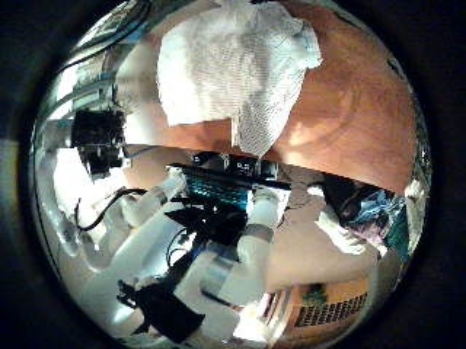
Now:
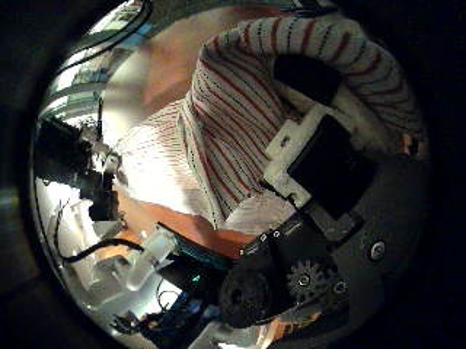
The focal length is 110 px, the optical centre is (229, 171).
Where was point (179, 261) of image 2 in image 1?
[189, 205]
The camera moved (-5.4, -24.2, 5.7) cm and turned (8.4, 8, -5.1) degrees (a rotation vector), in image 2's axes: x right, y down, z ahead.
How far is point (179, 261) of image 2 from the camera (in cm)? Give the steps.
In image 1: (189, 205)
Lens distortion: too large to triangulate
Depth by eye ≈ 46.9 cm
